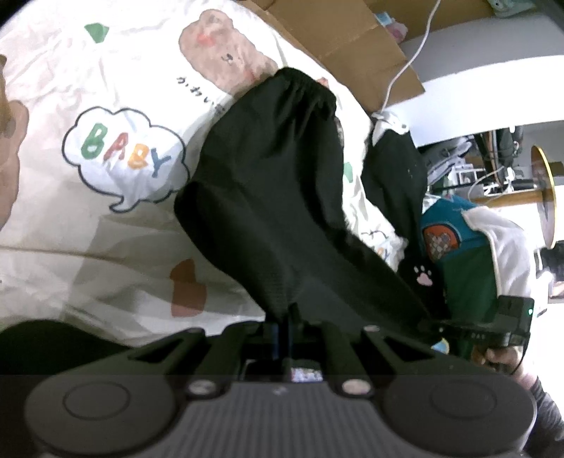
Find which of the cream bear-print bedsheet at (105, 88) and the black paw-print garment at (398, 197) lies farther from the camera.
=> black paw-print garment
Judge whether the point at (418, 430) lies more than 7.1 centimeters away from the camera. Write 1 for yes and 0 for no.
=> 0
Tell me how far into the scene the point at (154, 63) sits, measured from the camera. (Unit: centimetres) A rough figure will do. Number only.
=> 27
